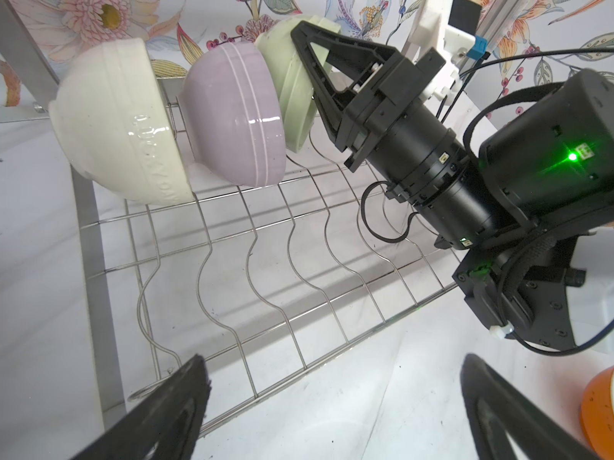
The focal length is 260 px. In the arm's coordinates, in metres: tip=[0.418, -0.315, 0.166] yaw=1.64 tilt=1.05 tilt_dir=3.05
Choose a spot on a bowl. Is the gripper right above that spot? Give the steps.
Bowl: at (113, 130)
Going straight down, the gripper lands at: (284, 387)
Error right in the picture ≈ -0.128 m
Error up in the picture ≈ 0.121 m
Picture right, in the arm's axes = (cos(yaw), sin(yaw)) = (cos(1.64), sin(1.64)) = (-0.069, 0.998)
Picture up, in the arm's axes = (-sin(yaw), cos(yaw)) = (-0.998, -0.069)
Move = error right × picture right + error up × picture up = -0.128 × (-0.069, 0.998) + 0.121 × (-0.998, -0.069) = (-0.112, -0.136) m
New position = tip + move = (0.418, -0.315) + (-0.112, -0.136) = (0.306, -0.451) m
Length of the move = √((-0.112)² + (-0.136)²) = 0.176 m
Lined up (within 0.02 m)? 0.176 ≥ 0.02, so no
